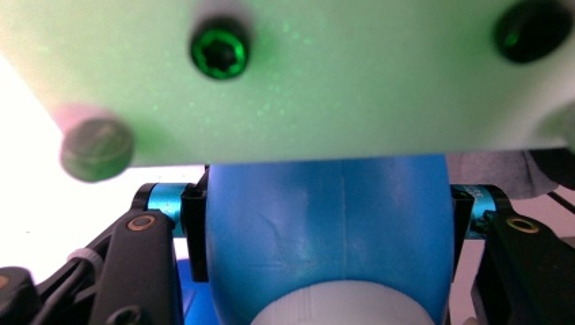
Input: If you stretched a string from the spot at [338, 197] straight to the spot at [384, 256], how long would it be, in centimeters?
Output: 1.6
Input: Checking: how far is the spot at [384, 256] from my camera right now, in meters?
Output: 0.062
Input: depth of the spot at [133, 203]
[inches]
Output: 3.4
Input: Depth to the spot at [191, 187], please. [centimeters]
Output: 8.9
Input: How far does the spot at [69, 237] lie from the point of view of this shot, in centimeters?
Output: 30.1
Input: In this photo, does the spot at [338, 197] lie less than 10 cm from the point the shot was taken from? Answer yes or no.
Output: yes
